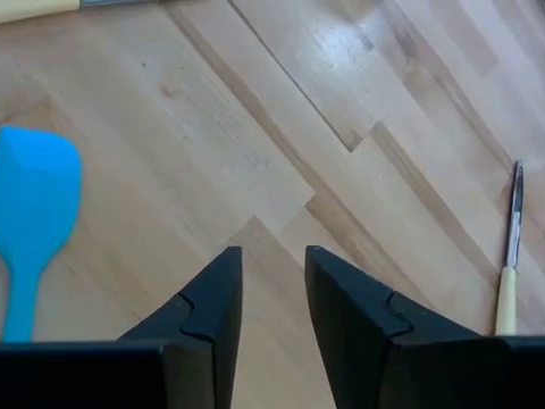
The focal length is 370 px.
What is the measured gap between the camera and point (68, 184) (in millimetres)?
175

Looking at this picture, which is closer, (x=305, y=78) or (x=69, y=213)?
(x=69, y=213)

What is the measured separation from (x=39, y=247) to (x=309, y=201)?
0.515 feet

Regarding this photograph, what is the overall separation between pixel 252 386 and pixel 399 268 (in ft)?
0.435

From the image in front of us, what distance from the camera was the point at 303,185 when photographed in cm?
24.6

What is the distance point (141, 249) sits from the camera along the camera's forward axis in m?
0.191

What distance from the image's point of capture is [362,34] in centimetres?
29.5

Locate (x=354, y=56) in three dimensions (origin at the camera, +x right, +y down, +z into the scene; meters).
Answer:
(0.063, -0.114, 0.287)

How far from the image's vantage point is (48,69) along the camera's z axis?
0.183m

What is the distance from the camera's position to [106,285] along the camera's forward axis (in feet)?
0.591

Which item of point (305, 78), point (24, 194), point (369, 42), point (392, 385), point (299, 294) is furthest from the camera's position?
point (369, 42)

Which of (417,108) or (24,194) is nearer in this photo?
(24,194)

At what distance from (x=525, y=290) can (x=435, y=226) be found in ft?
0.372

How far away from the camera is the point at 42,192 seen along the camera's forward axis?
0.169 m

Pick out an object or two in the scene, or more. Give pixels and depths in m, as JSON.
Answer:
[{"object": "teal spatula", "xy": [30, 210], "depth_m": 0.165}]

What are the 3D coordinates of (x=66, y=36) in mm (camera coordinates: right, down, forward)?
(-112, -91, 190)

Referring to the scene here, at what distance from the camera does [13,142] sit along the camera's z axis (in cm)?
16.7

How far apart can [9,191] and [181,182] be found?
3.29 inches
